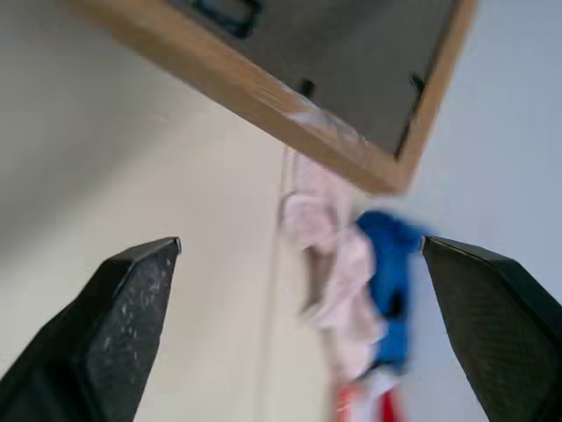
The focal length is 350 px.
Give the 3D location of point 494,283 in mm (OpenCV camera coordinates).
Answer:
(45, 15, 70)

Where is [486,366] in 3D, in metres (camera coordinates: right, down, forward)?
(0.045, 0.033, 0.073)

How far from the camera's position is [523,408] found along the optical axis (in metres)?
0.063

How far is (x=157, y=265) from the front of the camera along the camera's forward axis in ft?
0.278

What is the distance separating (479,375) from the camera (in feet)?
0.246

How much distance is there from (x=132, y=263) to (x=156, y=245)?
15 mm

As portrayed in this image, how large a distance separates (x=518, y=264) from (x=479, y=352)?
0.021 m

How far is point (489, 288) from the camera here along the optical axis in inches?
2.83

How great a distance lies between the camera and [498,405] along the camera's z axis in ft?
0.227

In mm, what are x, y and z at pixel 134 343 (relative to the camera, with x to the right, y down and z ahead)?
(-29, 27, 70)

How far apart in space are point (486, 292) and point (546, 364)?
0.056 ft

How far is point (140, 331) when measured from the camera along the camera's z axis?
73mm

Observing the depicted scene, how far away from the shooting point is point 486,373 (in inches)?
2.87

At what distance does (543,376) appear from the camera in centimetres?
5.9

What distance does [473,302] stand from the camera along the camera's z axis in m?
0.077
